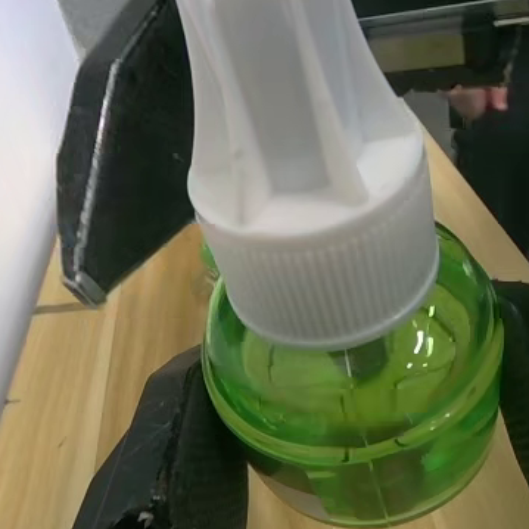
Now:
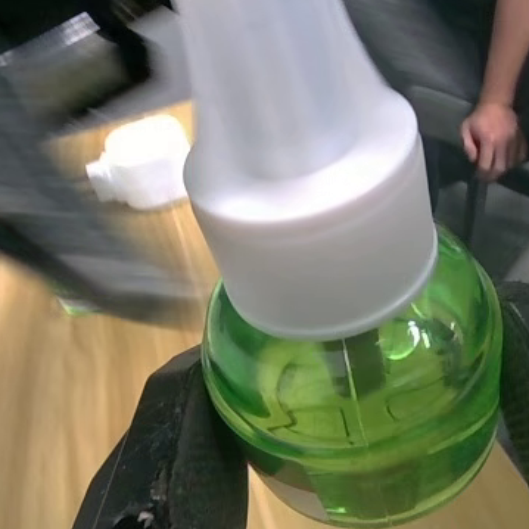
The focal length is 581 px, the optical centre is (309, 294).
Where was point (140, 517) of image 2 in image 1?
on the gripper
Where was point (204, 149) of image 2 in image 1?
moved
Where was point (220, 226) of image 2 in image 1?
moved
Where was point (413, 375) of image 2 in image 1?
moved
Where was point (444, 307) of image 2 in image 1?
moved
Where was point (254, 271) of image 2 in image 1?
moved
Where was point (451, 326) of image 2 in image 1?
moved
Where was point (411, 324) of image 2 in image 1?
moved
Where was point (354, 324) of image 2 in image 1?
moved
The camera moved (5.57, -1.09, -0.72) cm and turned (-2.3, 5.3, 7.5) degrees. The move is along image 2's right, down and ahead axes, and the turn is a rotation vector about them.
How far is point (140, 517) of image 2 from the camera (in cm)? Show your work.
In image 1: it moves with the camera, so can't triangulate
Depth by eye ≈ 6.1 cm
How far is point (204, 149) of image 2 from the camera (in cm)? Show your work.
In image 1: it moved, so can't triangulate
Depth by eye ≈ 6.4 cm
